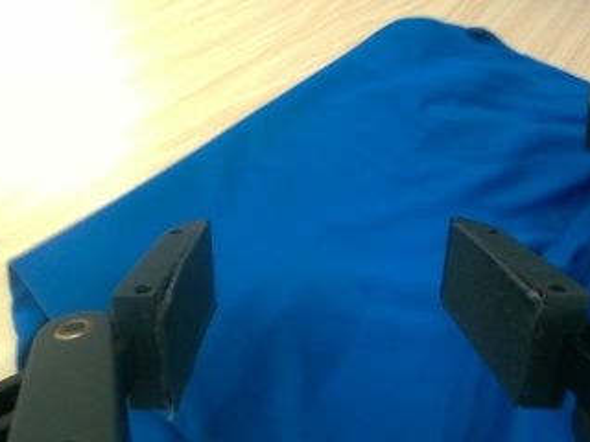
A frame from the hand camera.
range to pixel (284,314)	0.148 m
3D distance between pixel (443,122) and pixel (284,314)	0.150 m
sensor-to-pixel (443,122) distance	0.229 m
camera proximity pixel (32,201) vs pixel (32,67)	Pixel (32,201)
